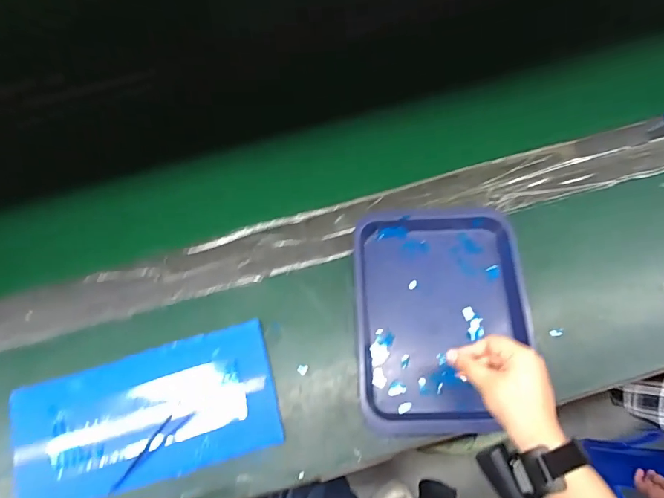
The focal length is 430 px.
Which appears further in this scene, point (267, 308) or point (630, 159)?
point (630, 159)

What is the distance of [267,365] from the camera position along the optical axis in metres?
0.564

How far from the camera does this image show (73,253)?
115.5cm

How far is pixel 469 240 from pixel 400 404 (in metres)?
0.244

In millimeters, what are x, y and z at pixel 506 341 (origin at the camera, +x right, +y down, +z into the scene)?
(173, 92, 429)

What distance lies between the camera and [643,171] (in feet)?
2.104

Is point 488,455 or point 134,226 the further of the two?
point 134,226

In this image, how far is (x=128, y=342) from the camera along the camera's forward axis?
0.599 metres

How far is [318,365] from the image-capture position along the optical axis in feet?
1.858

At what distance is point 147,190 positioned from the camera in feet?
3.815

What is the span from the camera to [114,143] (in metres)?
1.134

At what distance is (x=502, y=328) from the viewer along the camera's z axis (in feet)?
1.867

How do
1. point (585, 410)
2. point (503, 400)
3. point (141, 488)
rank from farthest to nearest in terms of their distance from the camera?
point (585, 410) > point (141, 488) > point (503, 400)

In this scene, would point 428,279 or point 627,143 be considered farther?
point 627,143

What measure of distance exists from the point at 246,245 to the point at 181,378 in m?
0.201

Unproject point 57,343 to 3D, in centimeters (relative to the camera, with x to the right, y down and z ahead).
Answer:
(-39.0, 13.5, 61.3)

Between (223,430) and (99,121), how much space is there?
35.53 inches

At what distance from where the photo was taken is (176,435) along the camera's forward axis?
21.35 inches

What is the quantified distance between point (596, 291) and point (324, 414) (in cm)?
40.2

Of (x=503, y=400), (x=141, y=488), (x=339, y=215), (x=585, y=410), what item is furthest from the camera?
(x=585, y=410)

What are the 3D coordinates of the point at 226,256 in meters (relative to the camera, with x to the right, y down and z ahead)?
(-0.154, 0.011, 0.633)

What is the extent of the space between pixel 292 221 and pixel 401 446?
33.7cm

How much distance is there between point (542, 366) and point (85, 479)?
53.3cm
